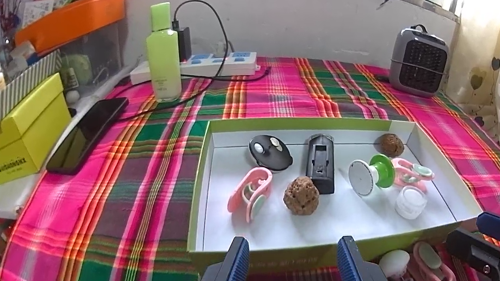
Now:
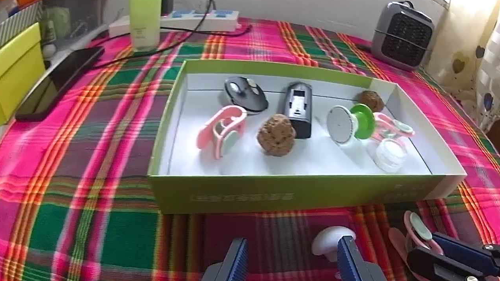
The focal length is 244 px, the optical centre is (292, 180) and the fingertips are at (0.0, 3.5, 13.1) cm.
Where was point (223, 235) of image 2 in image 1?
out of view
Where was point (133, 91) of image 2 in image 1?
[162, 148]
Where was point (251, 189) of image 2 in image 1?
[280, 257]
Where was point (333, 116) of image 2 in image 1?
[354, 170]
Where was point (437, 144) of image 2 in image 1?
[457, 184]
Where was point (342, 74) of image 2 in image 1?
[362, 119]
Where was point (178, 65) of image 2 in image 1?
[203, 120]
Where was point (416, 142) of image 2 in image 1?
[437, 183]
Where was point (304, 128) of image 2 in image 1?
[327, 185]
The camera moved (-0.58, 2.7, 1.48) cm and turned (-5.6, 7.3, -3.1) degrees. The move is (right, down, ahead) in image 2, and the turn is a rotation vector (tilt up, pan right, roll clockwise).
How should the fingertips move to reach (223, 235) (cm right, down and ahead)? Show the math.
Match in image 1: out of view, so can't triangulate
Depth by eye ≈ 13.7 cm
Right of the camera ≈ -4.0 cm
Down from the camera ≈ 3.2 cm
Offset = (right, down, depth) - fingertips = (-4.0, 3.2, 13.7) - (0.0, 3.5, 13.1) = (-4.0, -0.3, 0.6) cm
Would the fingertips close on that exact spot? maybe
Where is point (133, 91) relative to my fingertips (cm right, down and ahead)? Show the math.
Match in image 1: (162, 148)
Lens distortion: too large to triangulate
Depth by eye ≈ 20.5 cm
Right of the camera ≈ -16.8 cm
Down from the camera ≈ -9.5 cm
Offset = (right, down, depth) - fingertips = (-16.8, -9.5, 20.5) - (0.0, 3.5, 13.1) = (-16.8, -13.0, 7.4) cm
Would the fingertips close on that exact spot? no
